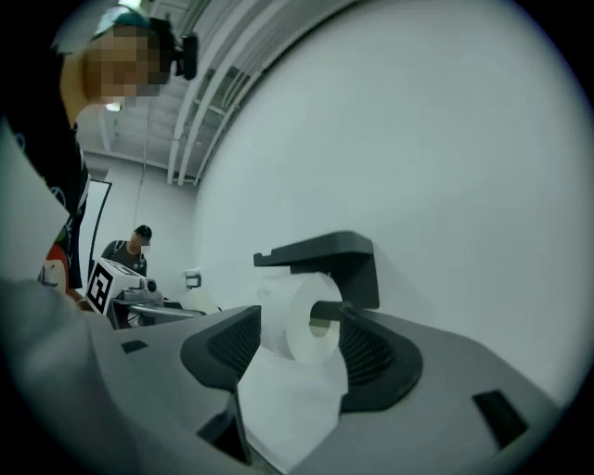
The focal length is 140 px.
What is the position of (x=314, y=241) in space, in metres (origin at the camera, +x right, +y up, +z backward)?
(0.017, -0.006, -0.146)

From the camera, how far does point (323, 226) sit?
253 millimetres

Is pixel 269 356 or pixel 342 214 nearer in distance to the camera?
pixel 342 214

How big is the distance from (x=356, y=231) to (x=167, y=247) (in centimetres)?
213.8

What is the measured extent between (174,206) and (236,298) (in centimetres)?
199.0

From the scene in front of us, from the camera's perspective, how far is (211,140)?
130.8 cm

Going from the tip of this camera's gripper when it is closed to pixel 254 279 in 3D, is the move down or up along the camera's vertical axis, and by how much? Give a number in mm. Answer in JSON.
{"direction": "down", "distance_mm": 73}

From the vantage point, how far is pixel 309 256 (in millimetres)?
149

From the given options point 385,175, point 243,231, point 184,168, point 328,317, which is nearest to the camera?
point 328,317

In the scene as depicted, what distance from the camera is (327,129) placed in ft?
0.897

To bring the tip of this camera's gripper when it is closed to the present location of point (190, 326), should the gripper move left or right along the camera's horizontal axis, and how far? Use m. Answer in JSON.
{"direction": "left", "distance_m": 0.049}

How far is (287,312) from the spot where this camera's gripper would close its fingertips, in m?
0.016

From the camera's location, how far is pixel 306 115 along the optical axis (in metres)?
0.330

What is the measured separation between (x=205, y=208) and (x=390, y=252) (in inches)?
53.01

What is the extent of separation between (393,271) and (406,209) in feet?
0.285

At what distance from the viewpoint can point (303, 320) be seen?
0.404 feet

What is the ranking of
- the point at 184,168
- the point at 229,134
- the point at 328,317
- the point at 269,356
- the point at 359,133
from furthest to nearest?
the point at 184,168 > the point at 229,134 > the point at 269,356 > the point at 359,133 > the point at 328,317

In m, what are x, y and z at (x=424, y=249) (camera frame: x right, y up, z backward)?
(0.160, -0.016, -0.142)

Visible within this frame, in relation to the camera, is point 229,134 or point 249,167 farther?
point 229,134

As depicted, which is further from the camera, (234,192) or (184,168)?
(184,168)

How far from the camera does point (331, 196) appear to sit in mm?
249

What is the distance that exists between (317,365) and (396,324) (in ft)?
0.799

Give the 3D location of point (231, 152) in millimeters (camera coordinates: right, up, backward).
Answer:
(-445, 559, -805)

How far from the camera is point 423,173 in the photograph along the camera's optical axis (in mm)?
146

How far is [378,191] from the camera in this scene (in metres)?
0.192

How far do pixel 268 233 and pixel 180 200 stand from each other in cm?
212.4

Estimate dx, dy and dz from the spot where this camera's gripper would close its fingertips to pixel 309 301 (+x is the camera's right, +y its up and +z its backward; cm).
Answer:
(1.8, -1.2, -2.5)
